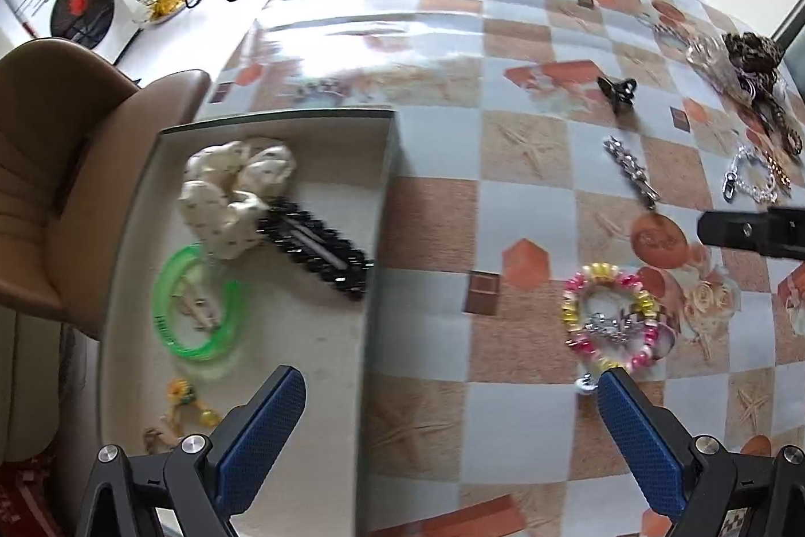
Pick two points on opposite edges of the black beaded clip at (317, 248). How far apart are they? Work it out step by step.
Physical size: about 2.7 cm
Edges: (304, 267), (331, 229)
Size in pixels = sqrt((331 - 304)^2 + (267 - 229)^2) = 47 px
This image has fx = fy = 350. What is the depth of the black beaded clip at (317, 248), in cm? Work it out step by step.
Distance from the camera = focal length * physical size / size in pixels = 350 * 2.7 / 47 = 20.1 cm
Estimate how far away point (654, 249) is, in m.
0.219
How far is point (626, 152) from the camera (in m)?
0.238
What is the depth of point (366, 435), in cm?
18.4
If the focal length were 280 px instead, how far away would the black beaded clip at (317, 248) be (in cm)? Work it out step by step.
Distance from the camera = focal length * physical size / size in pixels = 280 * 2.7 / 47 = 16.1 cm
